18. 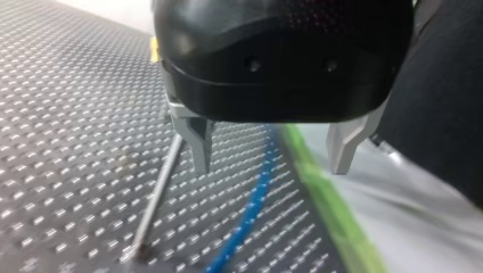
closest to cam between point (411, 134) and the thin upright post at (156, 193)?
the thin upright post at (156, 193)
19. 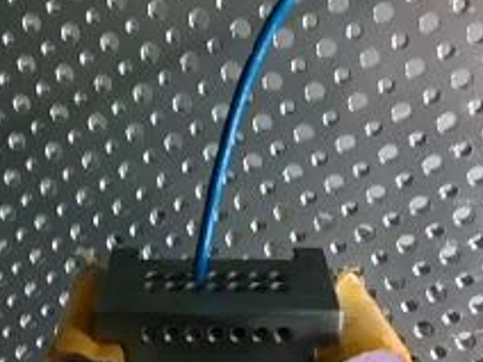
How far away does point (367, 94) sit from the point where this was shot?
about 32cm
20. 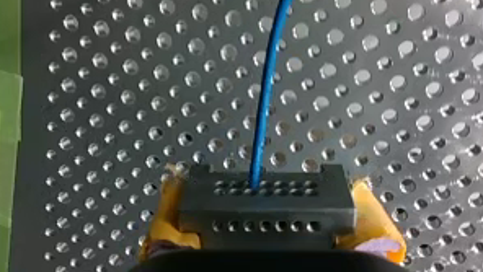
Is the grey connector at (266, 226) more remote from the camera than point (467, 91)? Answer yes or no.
no
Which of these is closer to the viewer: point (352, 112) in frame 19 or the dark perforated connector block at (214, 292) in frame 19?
the dark perforated connector block at (214, 292) in frame 19
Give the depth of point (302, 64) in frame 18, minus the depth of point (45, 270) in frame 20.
-29cm
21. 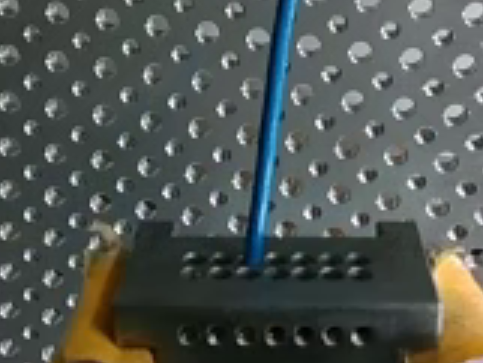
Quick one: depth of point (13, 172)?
about 39cm
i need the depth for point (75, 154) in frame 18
about 31cm
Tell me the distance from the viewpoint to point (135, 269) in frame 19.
about 13cm
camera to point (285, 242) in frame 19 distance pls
about 34cm
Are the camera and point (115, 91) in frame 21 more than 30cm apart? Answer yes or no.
yes
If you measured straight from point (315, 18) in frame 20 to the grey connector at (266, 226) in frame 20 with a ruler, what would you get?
about 18cm
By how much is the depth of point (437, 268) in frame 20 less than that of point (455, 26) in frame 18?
45cm
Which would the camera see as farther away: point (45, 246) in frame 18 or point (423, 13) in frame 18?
point (423, 13) in frame 18
